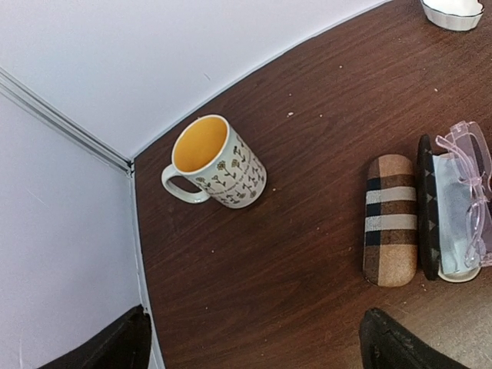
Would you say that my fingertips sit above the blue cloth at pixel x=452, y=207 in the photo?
No.

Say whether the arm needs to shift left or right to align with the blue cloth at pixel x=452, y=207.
Right.

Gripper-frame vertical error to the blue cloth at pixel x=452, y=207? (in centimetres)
2.6 cm down.

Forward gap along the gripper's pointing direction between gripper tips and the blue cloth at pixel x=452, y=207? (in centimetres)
About 14.6 cm.

